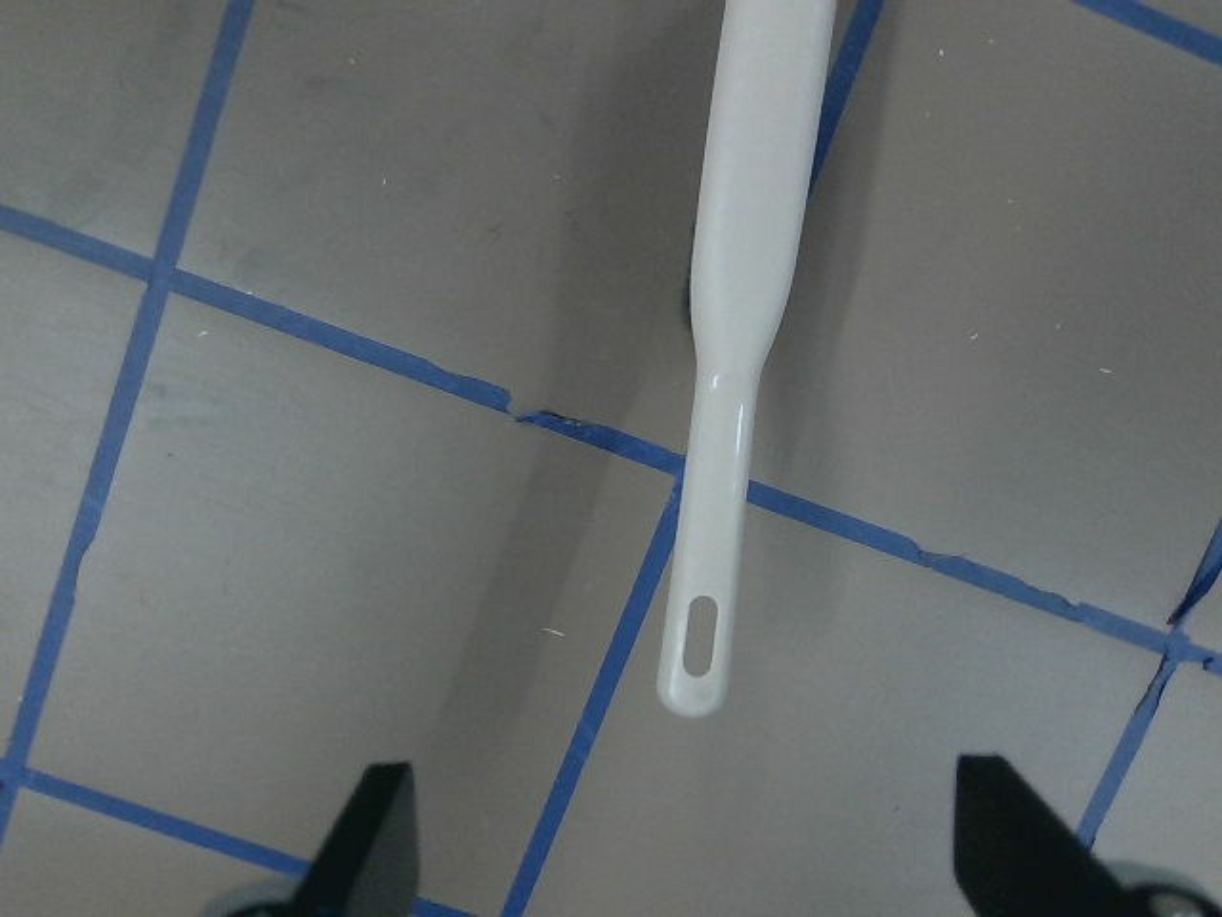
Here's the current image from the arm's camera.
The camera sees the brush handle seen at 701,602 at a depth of 12.2 in.
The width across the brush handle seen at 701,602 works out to 0.9 in.
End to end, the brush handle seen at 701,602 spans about 4.8 in.
